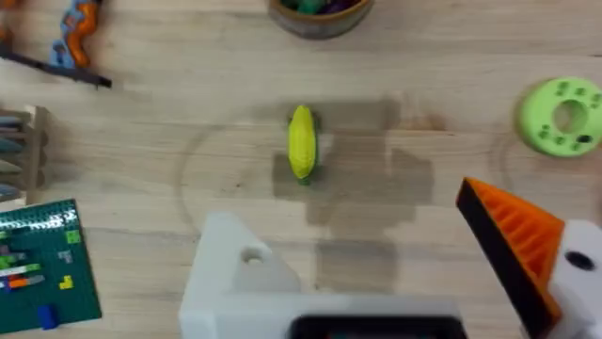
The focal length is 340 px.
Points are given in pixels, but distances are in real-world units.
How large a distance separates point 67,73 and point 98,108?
5.6cm

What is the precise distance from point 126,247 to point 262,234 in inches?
7.10

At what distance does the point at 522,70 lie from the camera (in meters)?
0.402

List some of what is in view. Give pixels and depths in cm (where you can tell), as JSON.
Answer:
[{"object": "bucket", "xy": [320, 19], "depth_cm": 31.8}, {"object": "yellow-green vegetable", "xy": [301, 141], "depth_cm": 39.2}, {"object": "bare white holder", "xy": [235, 273]}]

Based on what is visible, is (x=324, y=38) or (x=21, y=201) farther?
(x=21, y=201)

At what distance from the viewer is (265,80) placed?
1.380 feet

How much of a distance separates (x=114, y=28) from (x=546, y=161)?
55.1cm

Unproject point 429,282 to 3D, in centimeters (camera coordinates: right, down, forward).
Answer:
(16.3, 13.7, 42.6)

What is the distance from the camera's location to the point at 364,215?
424mm

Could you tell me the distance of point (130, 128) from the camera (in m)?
0.435

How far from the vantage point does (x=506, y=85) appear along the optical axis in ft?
1.326

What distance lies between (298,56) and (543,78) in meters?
0.289

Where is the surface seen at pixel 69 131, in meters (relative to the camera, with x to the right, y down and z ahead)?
(-0.295, -0.053, 0.440)

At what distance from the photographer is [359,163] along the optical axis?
0.420 metres

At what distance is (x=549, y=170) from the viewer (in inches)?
16.03

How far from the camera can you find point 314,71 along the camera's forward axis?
16.41 inches

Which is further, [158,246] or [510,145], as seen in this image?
[158,246]
